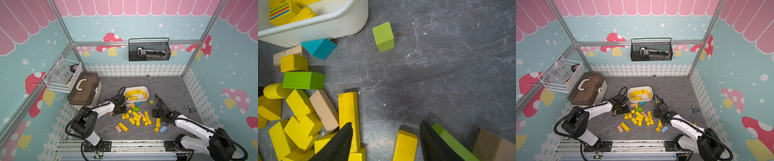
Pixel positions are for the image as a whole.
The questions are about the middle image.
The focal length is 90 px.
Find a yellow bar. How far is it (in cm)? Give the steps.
Location: (405, 146)
Opposite edges: (395, 145), (416, 149)
Size in the image = √((416 - 395)² + (149 - 145)²) = 21 px
True size ≈ 3.0 cm
Distance = focal length · true size / size in the image = 90 · 3.0 / 21 = 12.9 cm
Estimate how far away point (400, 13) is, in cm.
18.1
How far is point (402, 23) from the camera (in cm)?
17.8
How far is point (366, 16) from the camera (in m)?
0.175
